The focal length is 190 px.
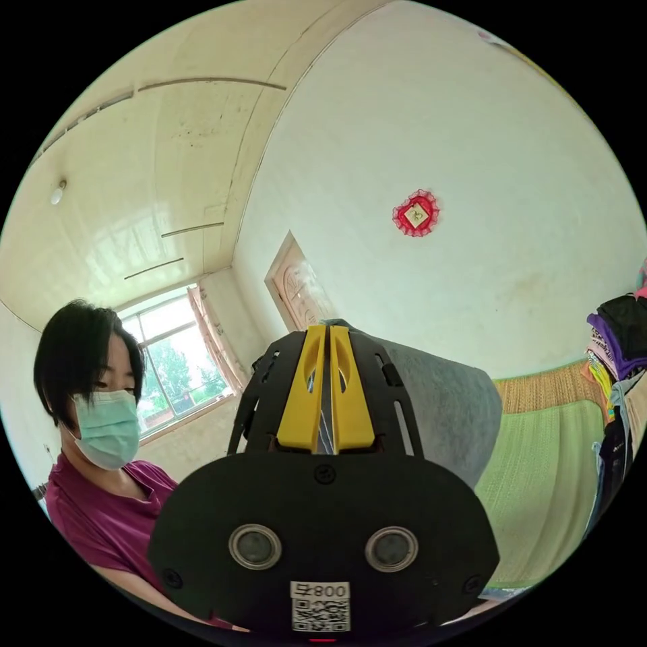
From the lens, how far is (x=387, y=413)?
2.64 inches

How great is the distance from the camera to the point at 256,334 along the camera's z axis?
11.913 feet

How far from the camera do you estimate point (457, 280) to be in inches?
33.24

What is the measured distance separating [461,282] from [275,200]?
1.96 m

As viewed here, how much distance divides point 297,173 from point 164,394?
3.94 m

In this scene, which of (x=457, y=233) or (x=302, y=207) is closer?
(x=457, y=233)

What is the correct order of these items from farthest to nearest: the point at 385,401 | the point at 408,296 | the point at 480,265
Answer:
the point at 408,296, the point at 480,265, the point at 385,401

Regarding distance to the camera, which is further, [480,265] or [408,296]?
[408,296]

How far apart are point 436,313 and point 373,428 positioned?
116.2 centimetres

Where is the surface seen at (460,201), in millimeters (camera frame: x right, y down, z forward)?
(654, -617, 657)

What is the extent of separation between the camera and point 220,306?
3.45 m

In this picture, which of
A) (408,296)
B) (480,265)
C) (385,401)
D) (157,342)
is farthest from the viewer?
(157,342)

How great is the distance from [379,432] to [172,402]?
403.4 cm

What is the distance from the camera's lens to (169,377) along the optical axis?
274.7 centimetres

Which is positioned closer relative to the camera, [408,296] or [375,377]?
[375,377]

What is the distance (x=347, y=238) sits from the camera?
1.31 meters

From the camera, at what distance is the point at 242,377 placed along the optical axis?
10.574 feet

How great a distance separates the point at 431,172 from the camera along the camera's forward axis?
68.6 centimetres

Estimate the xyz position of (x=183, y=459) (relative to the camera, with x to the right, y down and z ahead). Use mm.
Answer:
(-2390, 2191, 2180)

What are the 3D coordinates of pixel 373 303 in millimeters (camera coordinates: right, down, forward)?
(351, -190, 1384)

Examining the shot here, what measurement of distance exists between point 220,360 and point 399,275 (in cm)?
336.6

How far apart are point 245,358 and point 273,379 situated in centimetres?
368.2

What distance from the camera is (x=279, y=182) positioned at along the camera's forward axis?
159.9 centimetres
